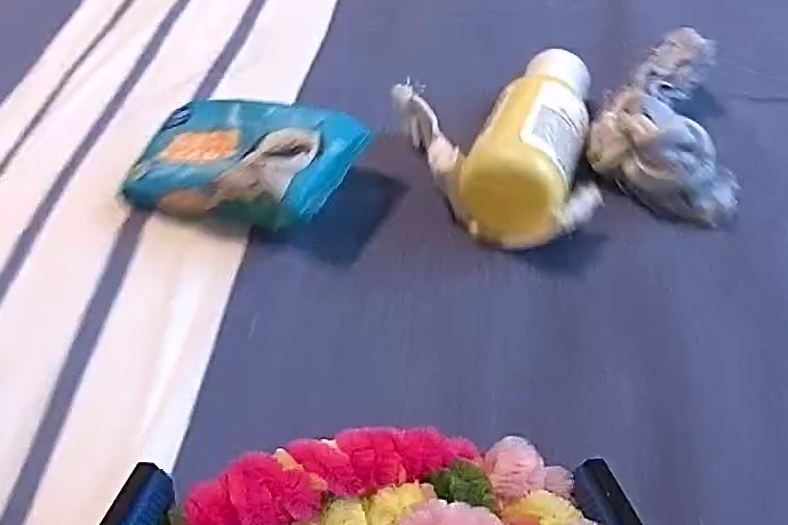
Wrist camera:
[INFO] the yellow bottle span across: 3.1 cm
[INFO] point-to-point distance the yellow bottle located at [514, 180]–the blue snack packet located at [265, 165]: 7.8 cm
